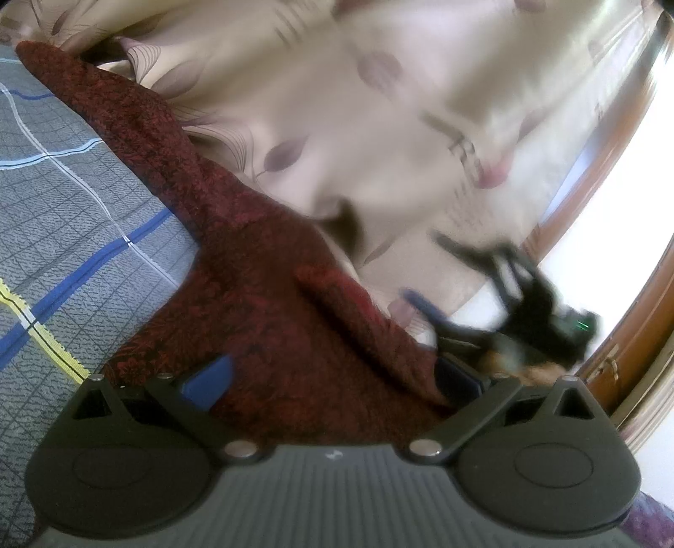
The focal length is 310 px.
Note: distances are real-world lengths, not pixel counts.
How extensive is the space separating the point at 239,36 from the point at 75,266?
0.41 meters

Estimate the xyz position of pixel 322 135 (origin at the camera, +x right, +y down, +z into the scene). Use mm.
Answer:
(-19, -260, 522)

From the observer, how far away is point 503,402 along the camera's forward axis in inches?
2.91

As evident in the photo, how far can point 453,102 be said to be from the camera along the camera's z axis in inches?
19.52

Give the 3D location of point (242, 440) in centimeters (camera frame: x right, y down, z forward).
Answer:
(-2.0, 3.6, 6.1)

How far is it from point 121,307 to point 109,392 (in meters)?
0.08

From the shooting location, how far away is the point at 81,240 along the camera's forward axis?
0.453 ft

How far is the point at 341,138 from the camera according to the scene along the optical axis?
1.709 ft

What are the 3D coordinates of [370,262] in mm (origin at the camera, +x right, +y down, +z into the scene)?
(75, -35, 610)

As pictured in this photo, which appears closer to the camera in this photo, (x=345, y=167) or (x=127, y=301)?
(x=127, y=301)

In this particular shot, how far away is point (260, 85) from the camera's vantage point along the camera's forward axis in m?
0.42

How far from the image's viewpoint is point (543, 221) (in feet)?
2.01

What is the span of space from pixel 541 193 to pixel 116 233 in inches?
30.15

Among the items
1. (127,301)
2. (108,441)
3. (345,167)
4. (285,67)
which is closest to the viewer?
(108,441)

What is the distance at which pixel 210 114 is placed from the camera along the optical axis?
406 millimetres

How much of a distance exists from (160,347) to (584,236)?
925mm

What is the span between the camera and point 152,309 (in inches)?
6.24

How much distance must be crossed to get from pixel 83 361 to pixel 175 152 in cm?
25.1

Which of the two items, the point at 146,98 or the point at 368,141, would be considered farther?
the point at 368,141

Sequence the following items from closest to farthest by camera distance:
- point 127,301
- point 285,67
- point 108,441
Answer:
point 108,441, point 127,301, point 285,67

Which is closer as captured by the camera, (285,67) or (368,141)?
(285,67)

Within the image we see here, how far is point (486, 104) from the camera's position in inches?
18.85
